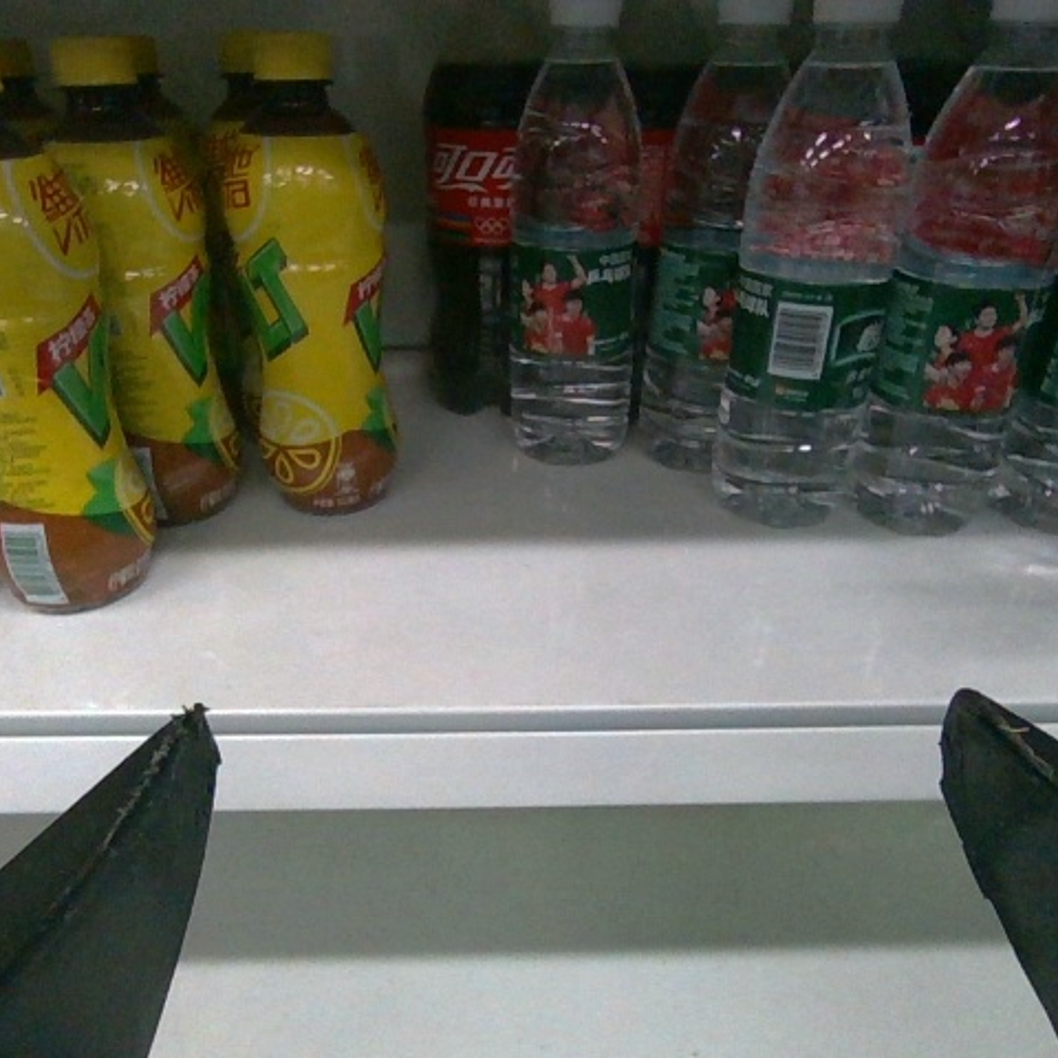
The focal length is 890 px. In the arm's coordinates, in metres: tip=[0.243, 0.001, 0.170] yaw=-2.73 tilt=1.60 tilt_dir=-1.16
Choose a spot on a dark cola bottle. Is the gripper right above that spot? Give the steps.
Dark cola bottle: at (470, 221)
Spot straight below the gripper: below the picture
Gap right in the picture ≈ -0.015 m
Gap up in the picture ≈ 0.413 m
Picture right, in the arm's axes = (cos(yaw), sin(yaw)) = (cos(-2.73), sin(-2.73)) = (-0.916, -0.400)
Picture up, in the arm's axes = (-sin(yaw), cos(yaw)) = (0.400, -0.916)
Move = gap right * picture right + gap up * picture up = -0.015 * (-0.916, -0.400) + 0.413 * (0.400, -0.916) = (0.179, -0.372) m
Target = tip + move = (0.243, 0.001) + (0.179, -0.372) = (0.422, -0.371) m
Distance to move = sqrt(0.179^2 + (-0.372)^2) = 0.413 m
Lined up (within 0.02 m)? 0.413 >= 0.02, so no
